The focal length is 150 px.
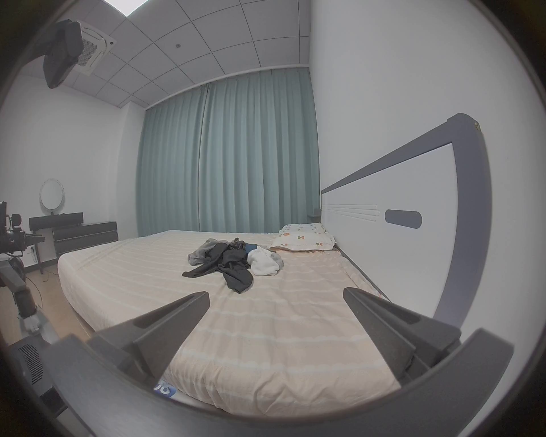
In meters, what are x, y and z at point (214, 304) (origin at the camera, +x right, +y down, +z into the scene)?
(-0.182, 0.269, 0.408)

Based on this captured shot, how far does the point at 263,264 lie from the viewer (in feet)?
2.115

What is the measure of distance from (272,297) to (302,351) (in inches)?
8.93

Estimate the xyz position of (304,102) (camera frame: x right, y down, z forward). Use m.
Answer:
(0.455, -1.624, 1.702)

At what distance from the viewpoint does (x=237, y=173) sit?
193.9 centimetres

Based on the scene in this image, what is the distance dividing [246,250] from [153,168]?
2675mm

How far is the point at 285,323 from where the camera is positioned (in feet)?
1.097

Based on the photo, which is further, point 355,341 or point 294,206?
point 294,206

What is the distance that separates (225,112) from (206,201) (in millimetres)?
1383

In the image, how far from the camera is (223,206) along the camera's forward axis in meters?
2.011

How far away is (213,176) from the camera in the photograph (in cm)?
199.2

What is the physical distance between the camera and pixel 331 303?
0.401 metres

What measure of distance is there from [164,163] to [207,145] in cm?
90.4

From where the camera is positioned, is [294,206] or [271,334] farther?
[294,206]

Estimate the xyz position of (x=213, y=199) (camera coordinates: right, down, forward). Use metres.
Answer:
(-0.835, -0.283, 2.024)

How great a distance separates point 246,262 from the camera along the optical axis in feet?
2.285

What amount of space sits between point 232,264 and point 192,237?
949 mm

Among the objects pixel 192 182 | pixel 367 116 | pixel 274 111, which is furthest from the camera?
pixel 192 182

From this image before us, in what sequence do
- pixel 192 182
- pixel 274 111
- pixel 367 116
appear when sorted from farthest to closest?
pixel 192 182 → pixel 274 111 → pixel 367 116

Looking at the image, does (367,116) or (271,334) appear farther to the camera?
(367,116)

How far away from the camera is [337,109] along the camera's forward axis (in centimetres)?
78.3

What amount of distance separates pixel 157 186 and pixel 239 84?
2.197 meters

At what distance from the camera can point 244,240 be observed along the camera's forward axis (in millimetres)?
1304
